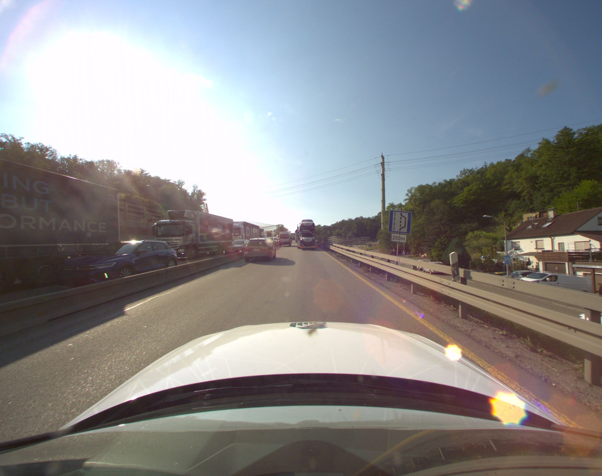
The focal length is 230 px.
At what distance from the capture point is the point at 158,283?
24.2 ft

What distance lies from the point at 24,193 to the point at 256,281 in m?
7.84

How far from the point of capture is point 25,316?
3943 mm

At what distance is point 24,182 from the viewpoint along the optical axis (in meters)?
7.17

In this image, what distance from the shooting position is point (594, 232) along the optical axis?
25.0m

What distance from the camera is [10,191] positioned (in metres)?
6.82

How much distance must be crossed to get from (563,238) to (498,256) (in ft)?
50.5

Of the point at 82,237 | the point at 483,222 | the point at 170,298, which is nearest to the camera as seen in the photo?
the point at 170,298

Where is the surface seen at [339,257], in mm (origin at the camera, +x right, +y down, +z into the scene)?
(2658, 1582, 17268)

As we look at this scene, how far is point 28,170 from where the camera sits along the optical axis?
726 centimetres

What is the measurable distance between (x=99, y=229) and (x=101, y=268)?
382 centimetres

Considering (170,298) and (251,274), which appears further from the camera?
(251,274)

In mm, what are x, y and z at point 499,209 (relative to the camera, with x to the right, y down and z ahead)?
(57433, -8029, 66647)

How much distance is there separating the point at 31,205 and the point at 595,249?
42449mm

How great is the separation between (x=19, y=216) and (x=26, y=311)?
537cm

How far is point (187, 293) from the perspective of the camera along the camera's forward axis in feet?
21.1

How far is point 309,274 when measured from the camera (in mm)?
9360

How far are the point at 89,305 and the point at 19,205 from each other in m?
5.18

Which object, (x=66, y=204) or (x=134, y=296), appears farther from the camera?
(x=66, y=204)

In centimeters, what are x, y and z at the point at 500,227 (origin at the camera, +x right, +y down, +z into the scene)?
(4786, -216, 5510)

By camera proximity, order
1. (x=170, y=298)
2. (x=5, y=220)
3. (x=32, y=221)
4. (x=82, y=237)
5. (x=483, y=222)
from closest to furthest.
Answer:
(x=170, y=298), (x=5, y=220), (x=32, y=221), (x=82, y=237), (x=483, y=222)

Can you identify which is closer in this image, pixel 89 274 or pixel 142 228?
pixel 89 274

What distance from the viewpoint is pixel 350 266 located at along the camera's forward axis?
12.3 meters
